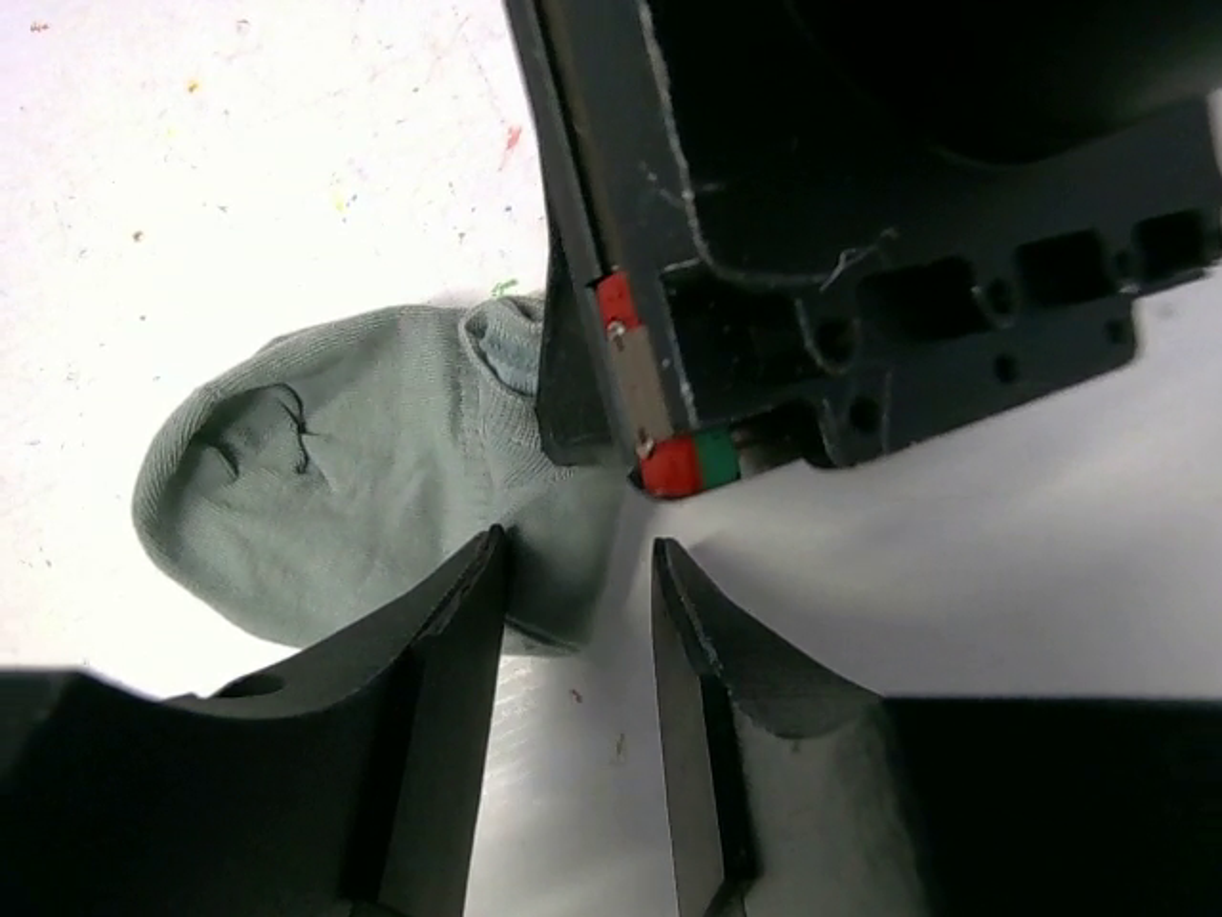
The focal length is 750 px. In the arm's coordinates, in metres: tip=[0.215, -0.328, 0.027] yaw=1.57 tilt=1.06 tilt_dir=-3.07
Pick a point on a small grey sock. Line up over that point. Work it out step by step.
Small grey sock: pixel (316, 478)
Going straight down, the gripper lands at: (588, 555)
Error right in the picture: about -0.063 m
Error up in the picture: about 0.017 m
Picture right, in the arm's axes = (cos(yaw), sin(yaw)) = (cos(1.57), sin(1.57)) = (0.001, 1.000)
Picture up, in the arm's axes = (-sin(yaw), cos(yaw)) = (-1.000, 0.001)
Move = error right * picture right + error up * picture up = -0.063 * (0.001, 1.000) + 0.017 * (-1.000, 0.001) = (-0.017, -0.063) m
New position = tip + move = (0.215, -0.328) + (-0.017, -0.063) = (0.198, -0.391) m
Length of the move = sqrt((-0.017)^2 + (-0.063)^2) = 0.065 m
Already lined up (within 0.02 m)? 0.065 >= 0.02, so no
